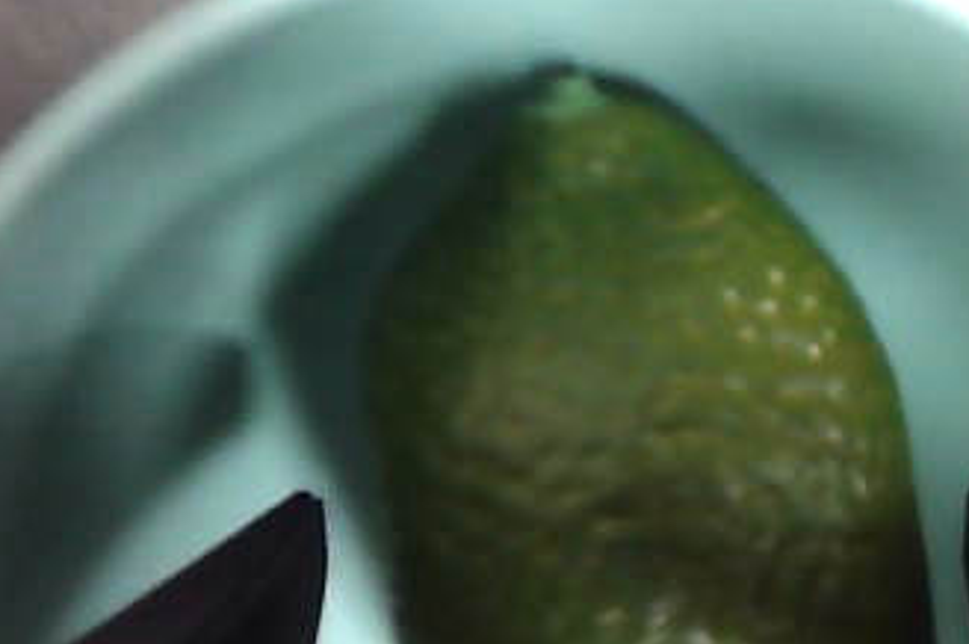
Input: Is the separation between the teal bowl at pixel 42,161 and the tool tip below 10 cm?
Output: Yes
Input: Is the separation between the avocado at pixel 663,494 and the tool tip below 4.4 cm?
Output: Yes
